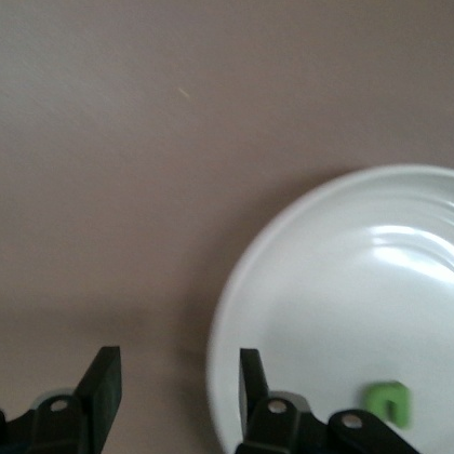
* **left/right shift for the beige plate @ (423,284):** Right: 13 centimeters.
* **remaining end effector advance to the beige plate @ (423,284):** 6 centimeters.
* **Up/down to aim the gripper at the beige plate @ (423,284) (camera frame):** Up.
